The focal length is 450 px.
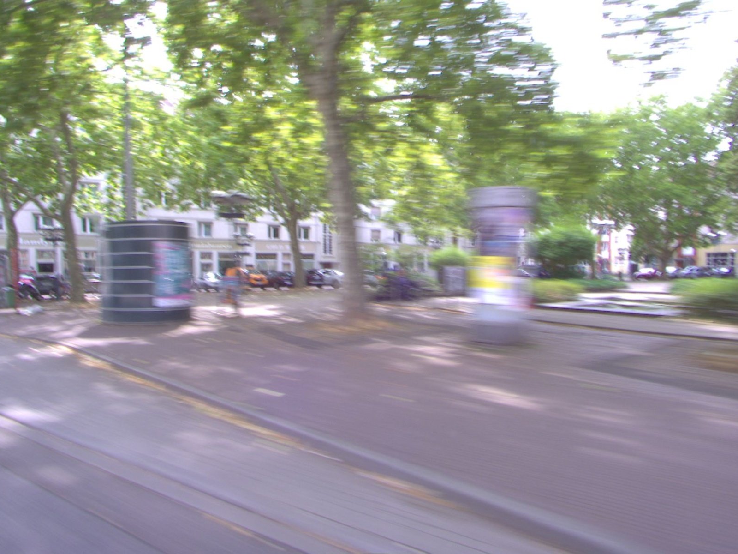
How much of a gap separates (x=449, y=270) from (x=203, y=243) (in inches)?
1377

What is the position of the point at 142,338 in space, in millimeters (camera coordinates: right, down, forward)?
(-5201, 1351, 10465)

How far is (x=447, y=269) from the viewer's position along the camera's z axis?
20.9 metres

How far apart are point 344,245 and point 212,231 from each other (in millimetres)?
42037

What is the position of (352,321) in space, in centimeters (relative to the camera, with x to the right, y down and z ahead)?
(-37, 99, 1042)

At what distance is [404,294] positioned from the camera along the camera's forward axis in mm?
17763

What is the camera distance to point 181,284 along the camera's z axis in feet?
41.7

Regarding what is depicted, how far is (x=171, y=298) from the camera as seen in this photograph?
12.5 meters

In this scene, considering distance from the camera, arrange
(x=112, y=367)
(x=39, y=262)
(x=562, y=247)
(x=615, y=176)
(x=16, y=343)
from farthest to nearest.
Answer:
(x=39, y=262)
(x=562, y=247)
(x=615, y=176)
(x=16, y=343)
(x=112, y=367)

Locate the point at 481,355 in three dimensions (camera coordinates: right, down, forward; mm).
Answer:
(1947, 1304, 7749)

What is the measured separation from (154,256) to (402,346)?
766 cm

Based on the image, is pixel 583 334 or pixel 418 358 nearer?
pixel 418 358

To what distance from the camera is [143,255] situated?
483 inches

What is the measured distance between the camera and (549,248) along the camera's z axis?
25.1 meters

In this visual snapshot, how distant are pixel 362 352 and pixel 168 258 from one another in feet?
23.9

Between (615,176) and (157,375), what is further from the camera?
(615,176)

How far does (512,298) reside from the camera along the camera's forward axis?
8.08 metres

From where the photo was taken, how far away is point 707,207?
146 ft

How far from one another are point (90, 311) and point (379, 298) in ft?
35.8

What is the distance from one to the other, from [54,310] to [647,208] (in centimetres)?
5742

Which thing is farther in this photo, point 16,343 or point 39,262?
point 39,262

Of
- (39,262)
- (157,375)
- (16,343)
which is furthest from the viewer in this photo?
(39,262)

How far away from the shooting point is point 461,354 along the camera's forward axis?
774cm
